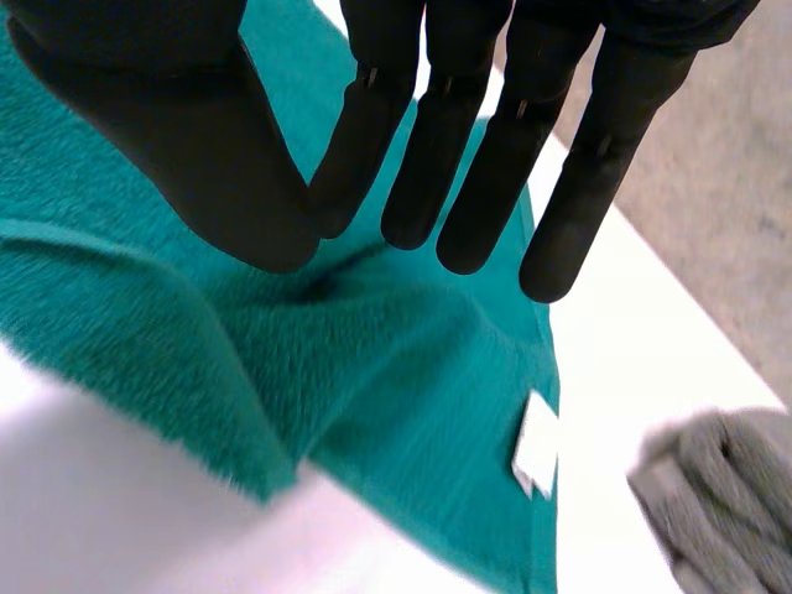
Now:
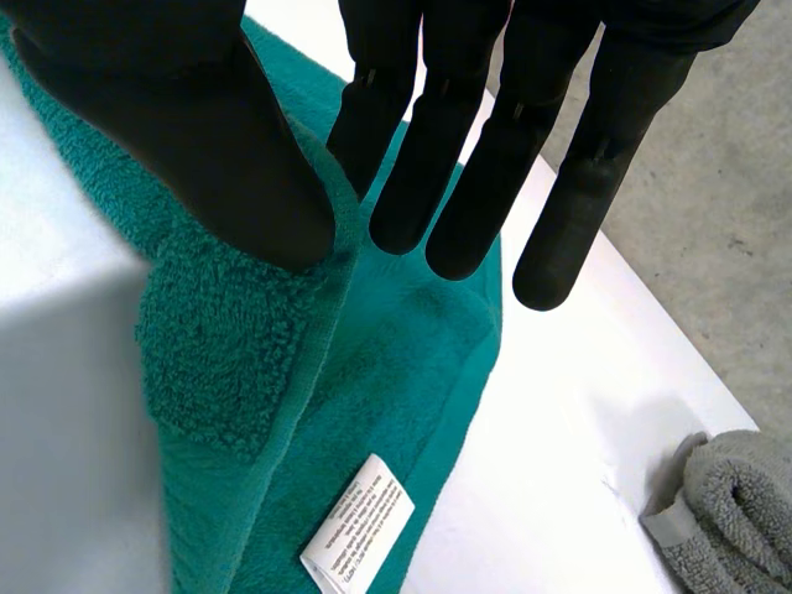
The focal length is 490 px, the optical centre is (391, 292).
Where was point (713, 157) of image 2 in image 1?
[738, 136]
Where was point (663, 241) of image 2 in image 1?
[689, 226]
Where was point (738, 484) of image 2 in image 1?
[728, 441]
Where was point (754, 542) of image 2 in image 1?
[743, 498]
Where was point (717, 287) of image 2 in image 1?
[747, 272]
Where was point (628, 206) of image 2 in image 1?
[650, 190]
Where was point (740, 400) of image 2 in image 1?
[777, 393]
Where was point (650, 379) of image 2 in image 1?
[662, 356]
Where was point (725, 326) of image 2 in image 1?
[758, 313]
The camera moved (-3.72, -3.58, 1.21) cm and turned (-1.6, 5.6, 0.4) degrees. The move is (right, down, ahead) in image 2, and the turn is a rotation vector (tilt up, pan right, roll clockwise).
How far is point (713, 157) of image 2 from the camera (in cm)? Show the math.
In image 1: (738, 136)
Lens distortion: small
Corrected for the turn = (738, 136) rotated by (1.6, -5.6, -0.4) degrees = (672, 129)
Parallax in x = 672 − 713 = -41 px
Pixels from centre = 672 − 391 = 281 px
Depth = (focal length × move right − pixels from centre × move ahead) / parallax = (490 × (-3.72) − 281 × 1.21) / (-41) = (-1822.8 − 340.01) / (-41) = -2162.81 / (-41) = 52.8 cm
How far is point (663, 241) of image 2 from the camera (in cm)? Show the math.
In image 1: (689, 226)
Lens distortion: small
Corrected for the turn = (689, 226) rotated by (1.6, -5.6, -0.4) degrees = (627, 214)
Parallax in x = 627 − 663 = -36 px
Pixels from centre = 627 − 391 = 236 px
Depth = (focal length × move right − pixels from centre × move ahead) / parallax = (490 × (-3.72) − 236 × 1.21) / (-36) = (-1822.8 − 285.56) / (-36) = -2108.36 / (-36) = 58.6 cm
